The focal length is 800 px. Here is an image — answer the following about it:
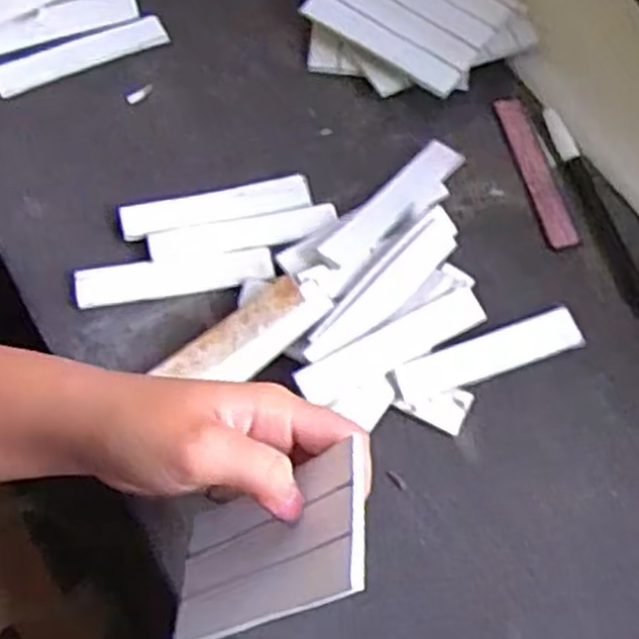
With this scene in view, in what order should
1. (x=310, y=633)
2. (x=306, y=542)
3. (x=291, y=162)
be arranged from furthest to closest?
(x=291, y=162) > (x=310, y=633) > (x=306, y=542)

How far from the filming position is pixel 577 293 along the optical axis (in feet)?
1.485

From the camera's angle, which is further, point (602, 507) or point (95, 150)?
point (95, 150)

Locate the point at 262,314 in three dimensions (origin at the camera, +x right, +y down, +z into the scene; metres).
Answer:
(-0.030, -0.003, 0.421)

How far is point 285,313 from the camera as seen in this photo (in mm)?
420

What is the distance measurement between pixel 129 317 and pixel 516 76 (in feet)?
0.914

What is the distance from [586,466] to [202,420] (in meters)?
0.218

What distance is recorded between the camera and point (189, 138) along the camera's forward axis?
480mm

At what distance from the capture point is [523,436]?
1.384 ft

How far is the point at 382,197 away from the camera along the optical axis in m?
0.459

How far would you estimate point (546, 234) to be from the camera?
1.535 ft

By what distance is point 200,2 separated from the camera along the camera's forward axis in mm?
521

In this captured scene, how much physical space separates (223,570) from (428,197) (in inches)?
9.26

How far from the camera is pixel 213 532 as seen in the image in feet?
1.191

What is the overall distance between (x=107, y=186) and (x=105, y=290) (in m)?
0.069

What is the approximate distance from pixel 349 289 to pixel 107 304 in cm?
13.2

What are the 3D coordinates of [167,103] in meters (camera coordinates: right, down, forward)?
(-0.094, -0.133, 0.489)

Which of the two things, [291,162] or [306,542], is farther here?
[291,162]

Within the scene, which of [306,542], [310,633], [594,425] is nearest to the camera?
[306,542]

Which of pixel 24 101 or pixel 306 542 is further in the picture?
pixel 24 101

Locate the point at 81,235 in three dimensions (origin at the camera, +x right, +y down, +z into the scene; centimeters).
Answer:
(-13.6, -4.8, 45.7)

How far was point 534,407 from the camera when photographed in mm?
427

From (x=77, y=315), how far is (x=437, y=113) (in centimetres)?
24.4
